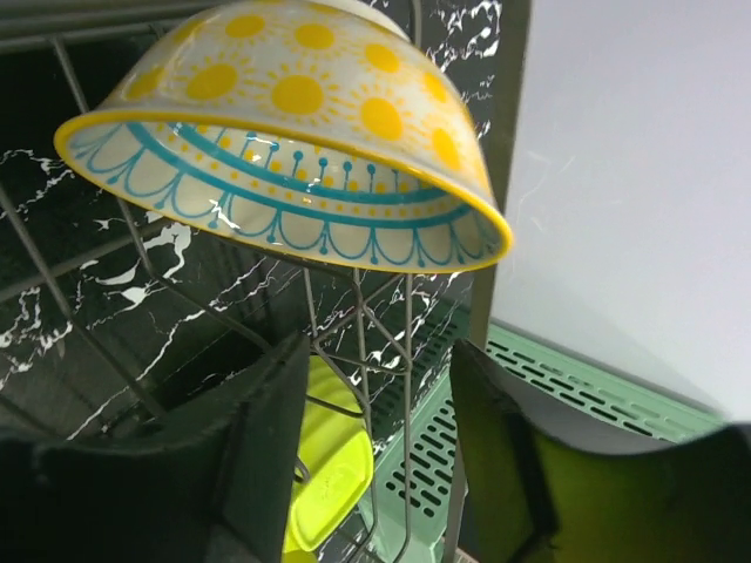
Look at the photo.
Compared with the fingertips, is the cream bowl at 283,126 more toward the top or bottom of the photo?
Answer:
The cream bowl at 283,126 is closer to the top edge than the fingertips.
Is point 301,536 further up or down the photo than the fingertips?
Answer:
In the photo, point 301,536 appears further down.
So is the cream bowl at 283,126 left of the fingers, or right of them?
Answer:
In the photo, the cream bowl at 283,126 is found to the left of the gripper.
